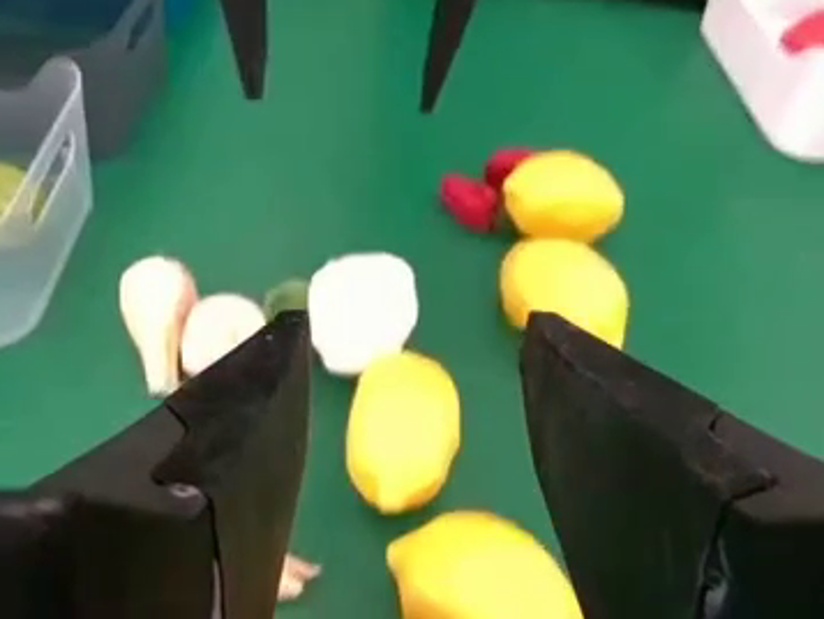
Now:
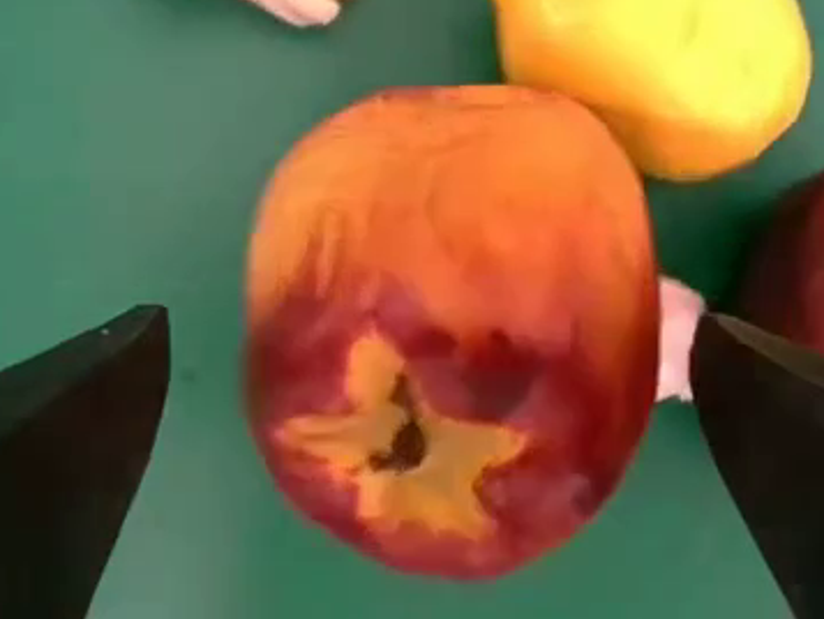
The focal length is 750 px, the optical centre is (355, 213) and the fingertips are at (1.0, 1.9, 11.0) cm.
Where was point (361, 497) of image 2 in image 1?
out of view
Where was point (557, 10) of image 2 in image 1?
[426, 586]
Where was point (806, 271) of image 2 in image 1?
out of view
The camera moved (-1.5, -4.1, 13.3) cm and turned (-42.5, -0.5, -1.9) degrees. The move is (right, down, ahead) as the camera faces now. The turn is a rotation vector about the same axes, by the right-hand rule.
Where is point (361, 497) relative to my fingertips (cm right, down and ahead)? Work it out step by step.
Match in image 1: out of view, so can't triangulate
Depth by eye: about 9.6 cm
Right of the camera = (x - centre x) * depth / focal length = (361 - 355) * 9.6 / 750 = 0.1 cm
Down from the camera = (y - centre y) * depth / focal length = (497 - 213) * 9.6 / 750 = 3.6 cm
Offset = (right, down, depth) - fingertips = (0.1, 3.6, 9.6) - (1.0, 1.9, 11.0) = (-0.9, 1.7, -1.4) cm
Would closing now pinch that exact spot? maybe
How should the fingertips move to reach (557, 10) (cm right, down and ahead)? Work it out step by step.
Match in image 1: (426, 586)
Lens distortion: small
Corrected for the turn = (426, 586) rotated by (42.5, 0.5, 1.9) degrees = (425, -1)
Shift in x = 425 - 557 = -132 px
Pixels from centre = 425 - 355 = 70 px
Depth = (focal length * move right - pixels from centre * move ahead) / shift = (750 * (-1.5) - 70 * 13.3) / (-132) = (-1125 - 931) / (-132) = -2056 / (-132) = 15.6 cm
Right of the camera = (x - centre x) * depth / focal length = (557 - 355) * 15.6 / 750 = 4.2 cm
Down from the camera = (y - centre y) * depth / focal length = (10 - 213) * 15.6 / 750 = -4.2 cm
Offset = (right, down, depth) - fingertips = (4.2, -4.2, 15.6) - (1.0, 1.9, 11.0) = (3.2, -6.1, 4.6) cm
Would closing now pinch that exact spot? no
